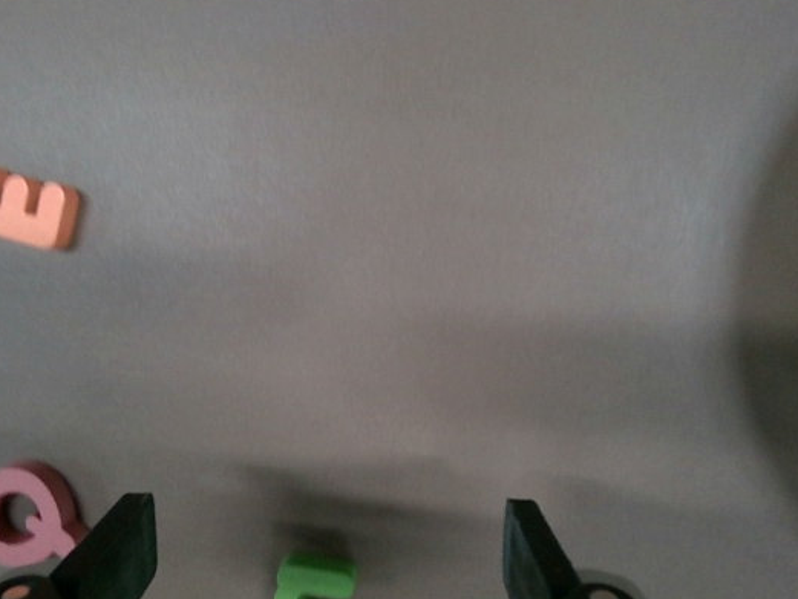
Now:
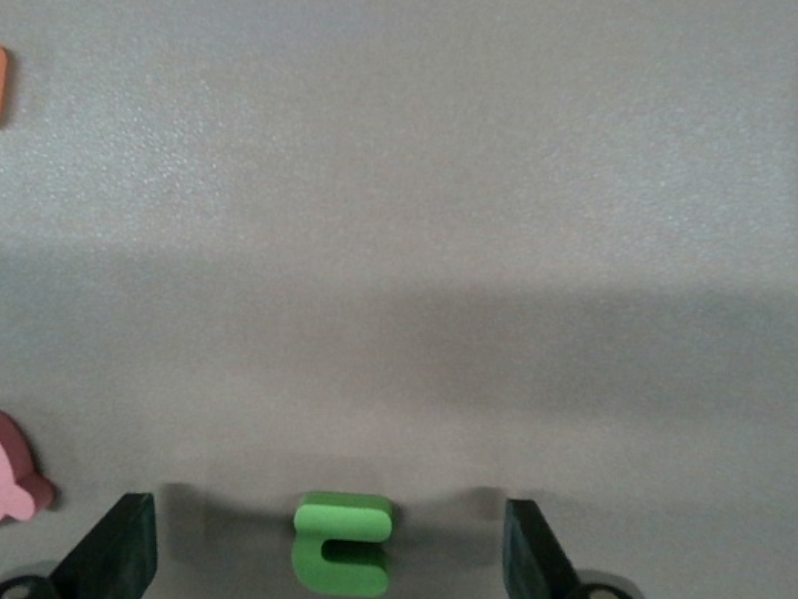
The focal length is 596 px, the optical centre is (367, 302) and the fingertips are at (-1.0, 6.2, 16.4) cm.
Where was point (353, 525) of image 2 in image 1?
[324, 584]
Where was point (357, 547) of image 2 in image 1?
out of view
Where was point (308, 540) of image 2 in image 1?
[287, 592]
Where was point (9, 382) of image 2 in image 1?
[61, 445]
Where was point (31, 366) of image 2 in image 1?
[79, 431]
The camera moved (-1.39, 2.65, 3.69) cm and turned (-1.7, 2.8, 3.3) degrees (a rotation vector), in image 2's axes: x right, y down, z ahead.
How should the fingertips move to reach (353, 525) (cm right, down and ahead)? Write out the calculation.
Same point in image 1: (324, 584)
Lens distortion: small
With the camera's turn undone = (324, 584) rotated by (1.7, -2.8, -3.3) degrees = (311, 567)
Disparity in x = 311 - 353 = -42 px
Pixels from centre = 311 - 367 = -56 px
Depth = (focal length * move right - pixels from centre * move ahead) / disparity = (596 * (-1.39) - (-56) * 3.69) / (-42) = (-828.44 - (-206.64)) / (-42) = -621.8 / (-42) = 14.8 cm
Right of the camera = (x - centre x) * depth / focal length = (353 - 367) * 14.8 / 596 = -0.3 cm
Down from the camera = (y - centre y) * depth / focal length = (525 - 302) * 14.8 / 596 = 5.5 cm
Offset = (right, down, depth) - fingertips = (-0.3, 5.5, 14.8) - (-1.0, 6.2, 16.4) = (0.7, -0.7, -1.6) cm
If I closed now, would that point be between the fingertips? yes
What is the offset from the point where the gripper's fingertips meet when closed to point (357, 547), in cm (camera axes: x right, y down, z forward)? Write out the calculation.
Same point in image 1: out of view, so can't triangulate
Depth by eye ≈ 15.1 cm
Right of the camera = (x - centre x) * depth / focal length = (357 - 367) * 15.1 / 596 = -0.3 cm
Down from the camera = (y - centre y) * depth / focal length = (547 - 302) * 15.1 / 596 = 6.2 cm
Offset = (right, down, depth) - fingertips = (-0.3, 6.2, 15.1) - (-1.0, 6.2, 16.4) = (0.7, 0.0, -1.3) cm
If I closed now, would that point be between the fingertips? yes
